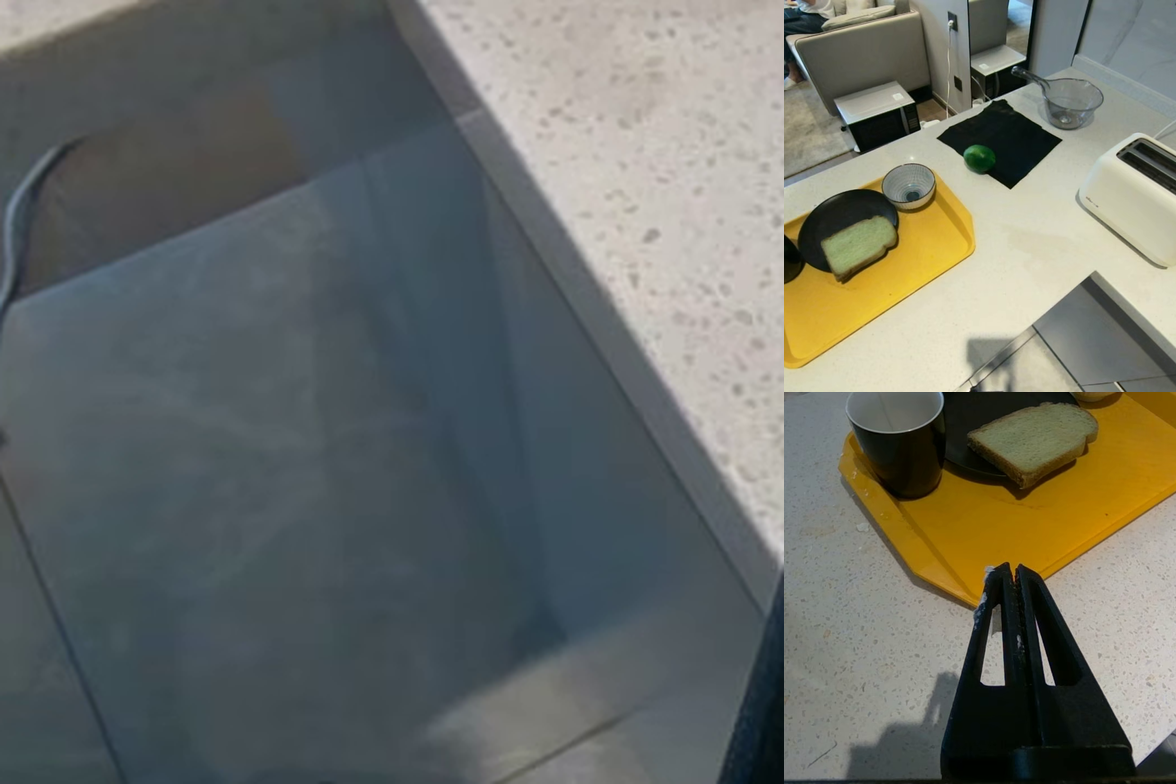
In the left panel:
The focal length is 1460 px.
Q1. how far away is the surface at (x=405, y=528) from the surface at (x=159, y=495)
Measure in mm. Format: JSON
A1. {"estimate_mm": 207}

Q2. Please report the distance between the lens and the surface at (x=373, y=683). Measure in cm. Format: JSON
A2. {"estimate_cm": 119.6}

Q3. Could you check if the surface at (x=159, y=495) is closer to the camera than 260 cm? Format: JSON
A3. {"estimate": true}

